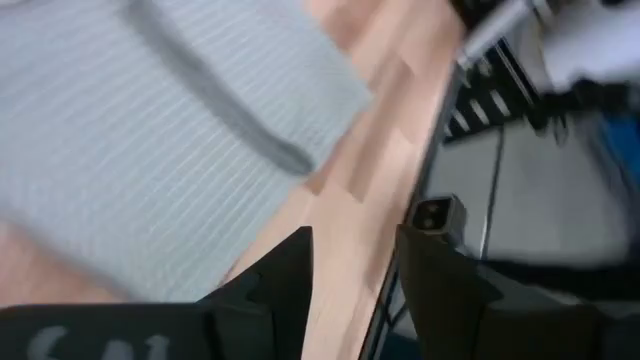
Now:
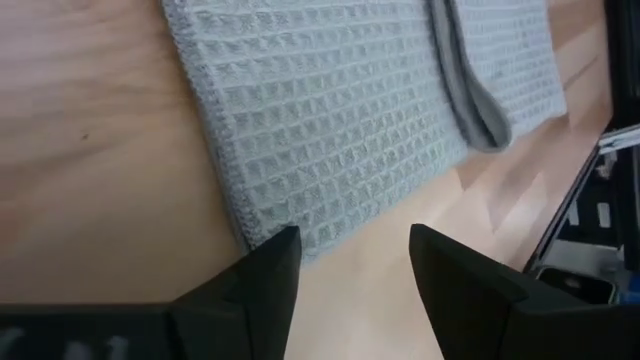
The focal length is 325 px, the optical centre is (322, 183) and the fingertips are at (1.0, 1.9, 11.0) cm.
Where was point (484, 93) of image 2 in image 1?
[282, 140]
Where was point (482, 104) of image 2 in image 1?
[288, 146]
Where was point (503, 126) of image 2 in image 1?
[308, 156]
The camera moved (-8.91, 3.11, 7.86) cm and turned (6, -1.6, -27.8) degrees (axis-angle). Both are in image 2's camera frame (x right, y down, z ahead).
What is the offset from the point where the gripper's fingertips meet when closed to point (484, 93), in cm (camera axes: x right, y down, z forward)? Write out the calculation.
Match in image 1: (282, 140)
Lens distortion: small
Corrected for the turn = (282, 140) rotated by (-6, 1.6, 27.8) degrees = (308, 162)
Shift in x = 308 − 484 = -176 px
Pixels from centre = 308 − 322 = -14 px
Depth = (focal length × move right − pixels from centre × move ahead) ÷ shift = (325 × (-8.91) − (-14) × 7.86) ÷ (-176) = (-2895.75 − (-110.04)) ÷ (-176) = -2785.71 ÷ (-176) = 15.8 cm
Right of the camera = (x − centre x) × depth ÷ focal length = (484 − 322) × 15.8 ÷ 325 = 7.9 cm
Down from the camera = (y − centre y) × depth ÷ focal length = (93 − 183) × 15.8 ÷ 325 = -4.4 cm
Offset = (right, down, depth) − fingertips = (7.9, -4.4, 15.8) − (1.0, 1.9, 11.0) = (6.9, -6.3, 4.8) cm
Between the fingers? no
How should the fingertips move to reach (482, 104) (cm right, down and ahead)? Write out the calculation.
Match in image 1: (288, 146)
Lens distortion: small
Corrected for the turn = (288, 146) rotated by (-6, 1.6, 27.8) degrees = (310, 170)
Shift in x = 310 − 482 = -172 px
Pixels from centre = 310 − 322 = -12 px
Depth = (focal length × move right − pixels from centre × move ahead) ÷ shift = (325 × (-8.91) − (-12) × 7.86) ÷ (-172) = (-2895.75 − (-94.32)) ÷ (-172) = -2801.43 ÷ (-172) = 16.3 cm
Right of the camera = (x − centre x) × depth ÷ focal length = (482 − 322) × 16.3 ÷ 325 = 8.0 cm
Down from the camera = (y − centre y) × depth ÷ focal length = (104 − 183) × 16.3 ÷ 325 = -4.0 cm
Offset = (right, down, depth) − fingertips = (8.0, -4.0, 16.3) − (1.0, 1.9, 11.0) = (7.0, -5.9, 5.3) cm
Between the fingers? no
